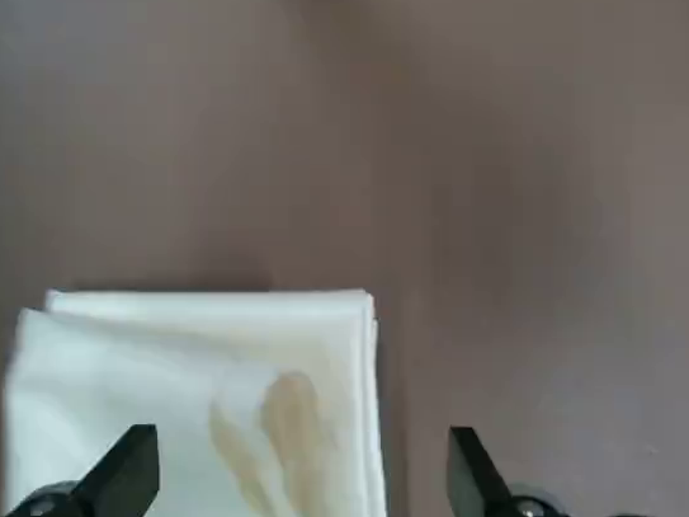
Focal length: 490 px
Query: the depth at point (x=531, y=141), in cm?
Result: The camera is 34.8 cm from point (x=531, y=141).
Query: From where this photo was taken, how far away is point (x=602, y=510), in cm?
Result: I'd say 31.5 cm.
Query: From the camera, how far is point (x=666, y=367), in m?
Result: The camera is 0.341 m from point (x=666, y=367).
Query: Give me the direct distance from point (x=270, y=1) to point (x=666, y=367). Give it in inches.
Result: Close to 14.4 in.
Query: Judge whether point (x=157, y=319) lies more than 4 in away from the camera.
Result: Yes
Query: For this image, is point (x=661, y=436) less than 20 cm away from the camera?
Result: No
